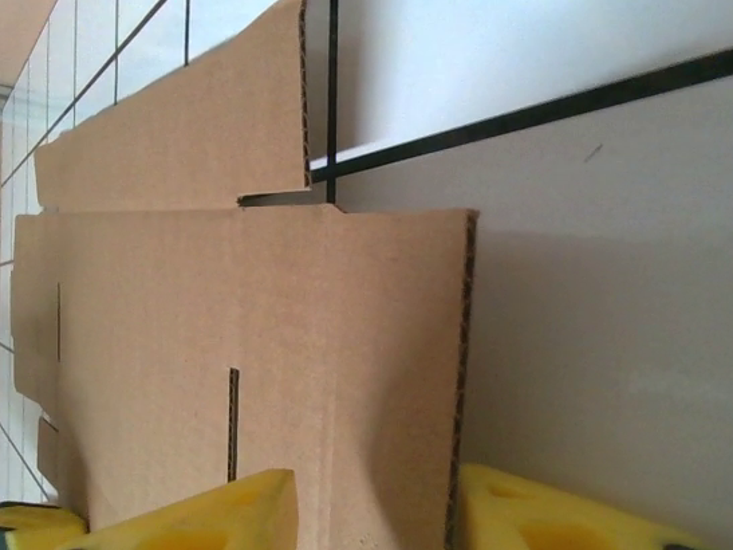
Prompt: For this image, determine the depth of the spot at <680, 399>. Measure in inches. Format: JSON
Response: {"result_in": 3.0}

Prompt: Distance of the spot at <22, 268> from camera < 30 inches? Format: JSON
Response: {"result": true}

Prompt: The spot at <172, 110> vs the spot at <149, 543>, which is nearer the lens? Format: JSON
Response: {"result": "spot at <149, 543>"}

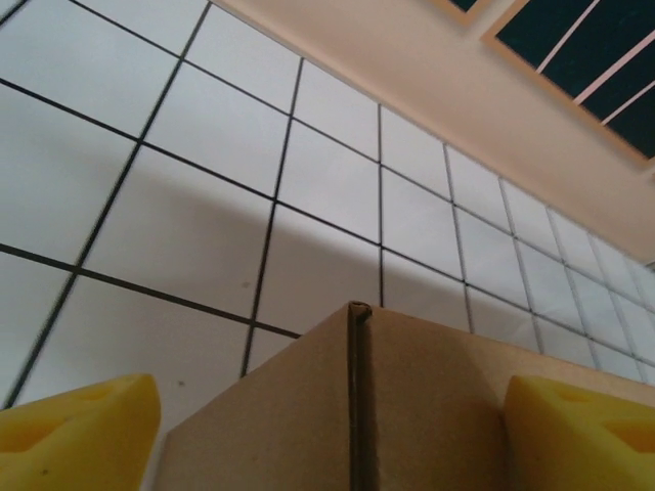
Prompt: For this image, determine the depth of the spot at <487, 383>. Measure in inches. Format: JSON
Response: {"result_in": 3.7}

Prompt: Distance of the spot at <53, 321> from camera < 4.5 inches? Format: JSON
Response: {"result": false}

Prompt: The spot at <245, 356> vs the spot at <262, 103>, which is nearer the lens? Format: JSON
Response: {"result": "spot at <245, 356>"}

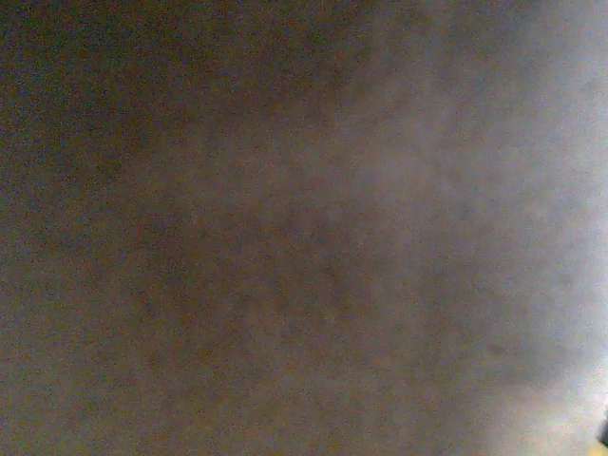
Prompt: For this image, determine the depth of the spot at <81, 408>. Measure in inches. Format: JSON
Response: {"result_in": 1.1}

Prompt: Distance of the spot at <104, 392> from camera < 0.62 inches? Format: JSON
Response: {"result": false}

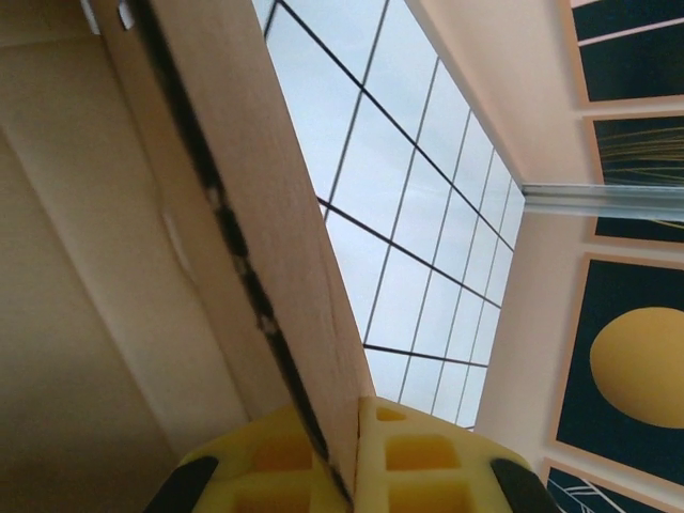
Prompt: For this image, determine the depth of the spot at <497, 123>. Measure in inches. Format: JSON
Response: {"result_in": 22.6}

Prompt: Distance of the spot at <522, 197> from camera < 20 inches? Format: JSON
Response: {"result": false}

